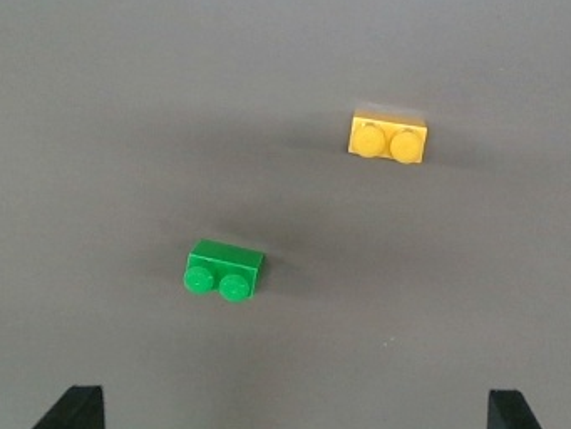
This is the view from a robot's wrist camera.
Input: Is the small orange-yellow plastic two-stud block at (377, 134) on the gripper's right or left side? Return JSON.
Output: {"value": "right"}
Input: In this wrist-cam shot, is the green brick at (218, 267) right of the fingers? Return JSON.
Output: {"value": false}
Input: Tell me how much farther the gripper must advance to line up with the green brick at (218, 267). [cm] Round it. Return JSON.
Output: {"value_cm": 42}
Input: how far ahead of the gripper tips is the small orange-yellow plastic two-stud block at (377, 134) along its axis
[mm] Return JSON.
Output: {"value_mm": 385}
